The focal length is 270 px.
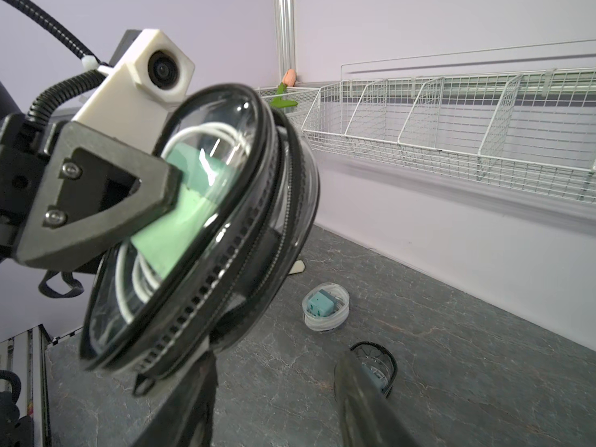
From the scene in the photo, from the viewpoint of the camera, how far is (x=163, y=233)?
90 millimetres

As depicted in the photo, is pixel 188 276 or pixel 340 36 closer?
pixel 188 276

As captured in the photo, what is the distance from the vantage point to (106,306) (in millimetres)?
89

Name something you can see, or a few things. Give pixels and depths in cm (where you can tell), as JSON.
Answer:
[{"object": "mint-green charger block", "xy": [184, 205], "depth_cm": 8.9}, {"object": "coiled white cable", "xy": [130, 280]}, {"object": "white-rimmed case", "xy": [326, 306], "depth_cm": 53.9}]

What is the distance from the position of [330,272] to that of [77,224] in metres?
0.620

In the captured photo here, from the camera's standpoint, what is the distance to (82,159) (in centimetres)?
10.4

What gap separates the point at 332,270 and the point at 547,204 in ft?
1.340

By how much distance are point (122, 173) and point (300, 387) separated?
0.427 metres

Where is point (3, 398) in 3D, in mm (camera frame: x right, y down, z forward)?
(-341, 190, 290)

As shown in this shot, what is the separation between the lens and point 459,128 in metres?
0.538

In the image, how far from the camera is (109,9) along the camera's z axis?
47.1cm

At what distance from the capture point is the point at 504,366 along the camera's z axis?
477mm

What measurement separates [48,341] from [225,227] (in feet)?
2.388

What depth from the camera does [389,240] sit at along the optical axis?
2.406ft

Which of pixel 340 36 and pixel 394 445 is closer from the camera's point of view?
pixel 394 445

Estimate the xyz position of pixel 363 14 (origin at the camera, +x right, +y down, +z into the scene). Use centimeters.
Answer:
(13.7, -41.6, 58.1)

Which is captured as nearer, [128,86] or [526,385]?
[128,86]

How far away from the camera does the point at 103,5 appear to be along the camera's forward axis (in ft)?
1.517
